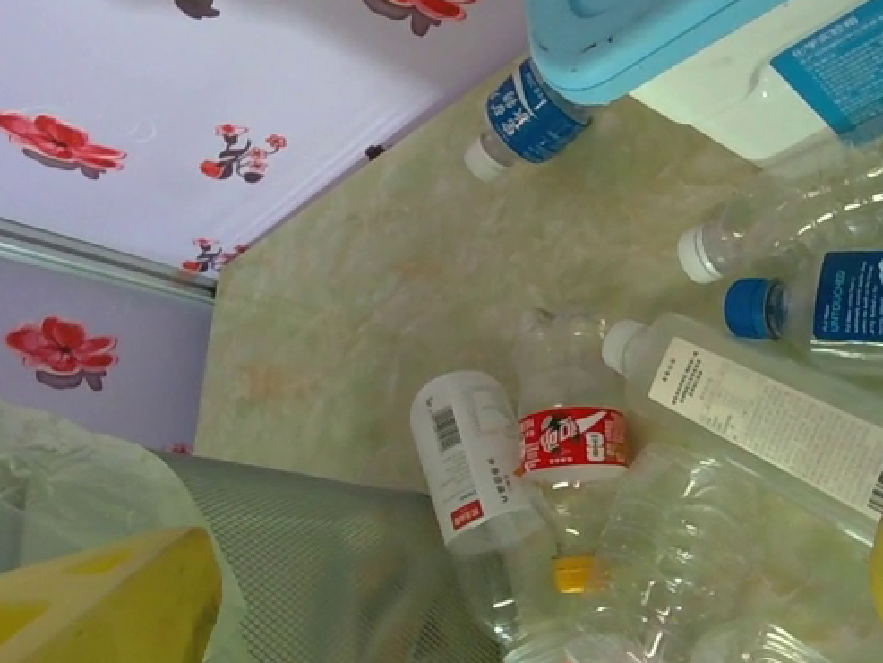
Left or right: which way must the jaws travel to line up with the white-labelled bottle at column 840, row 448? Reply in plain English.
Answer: Aligning the TCP with the white-labelled bottle at column 840, row 448 requires a shift to the right.
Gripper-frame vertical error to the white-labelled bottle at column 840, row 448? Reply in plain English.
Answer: In the gripper's own frame, the vertical correction needed to align with the white-labelled bottle at column 840, row 448 is 10.6cm down.
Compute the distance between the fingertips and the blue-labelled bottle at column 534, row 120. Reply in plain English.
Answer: The distance from the fingertips to the blue-labelled bottle at column 534, row 120 is 41.5cm.
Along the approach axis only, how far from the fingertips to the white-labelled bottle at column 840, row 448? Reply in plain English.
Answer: Only counting the approach direction, the white-labelled bottle at column 840, row 448 is forward of the fingertip plane by 15.5cm.
